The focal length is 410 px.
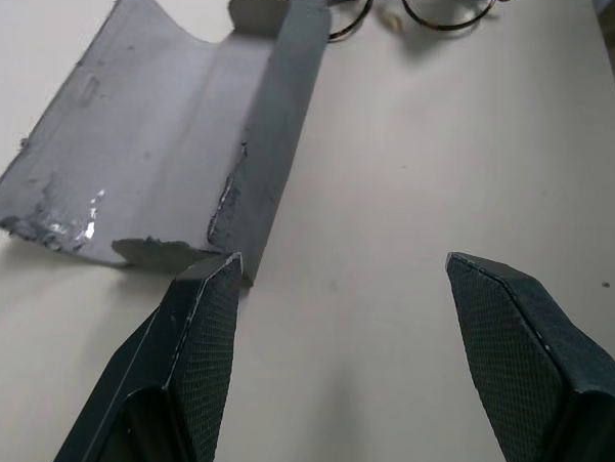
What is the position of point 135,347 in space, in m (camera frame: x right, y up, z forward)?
(-0.028, -0.019, 0.064)

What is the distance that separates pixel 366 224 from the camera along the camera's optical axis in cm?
16.9

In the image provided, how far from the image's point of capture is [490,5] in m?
0.22

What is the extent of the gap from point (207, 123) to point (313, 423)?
0.16 metres

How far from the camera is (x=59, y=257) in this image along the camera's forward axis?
0.19 metres

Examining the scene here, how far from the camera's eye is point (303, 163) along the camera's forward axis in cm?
19.1

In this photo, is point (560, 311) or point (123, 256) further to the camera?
point (123, 256)

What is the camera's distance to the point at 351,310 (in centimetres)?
15.2

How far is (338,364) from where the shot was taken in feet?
0.47

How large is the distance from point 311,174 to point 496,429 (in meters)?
0.13

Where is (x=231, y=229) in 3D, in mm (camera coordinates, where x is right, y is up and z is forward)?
(-27, 0, 146)

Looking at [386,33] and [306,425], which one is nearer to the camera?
[306,425]

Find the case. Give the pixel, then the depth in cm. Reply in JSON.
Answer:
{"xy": [152, 159], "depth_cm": 21.0}

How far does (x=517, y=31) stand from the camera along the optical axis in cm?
20.8

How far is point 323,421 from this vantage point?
13.3 cm

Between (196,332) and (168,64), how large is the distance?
21.1 centimetres

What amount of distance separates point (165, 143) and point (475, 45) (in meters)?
0.17

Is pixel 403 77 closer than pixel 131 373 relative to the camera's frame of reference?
No
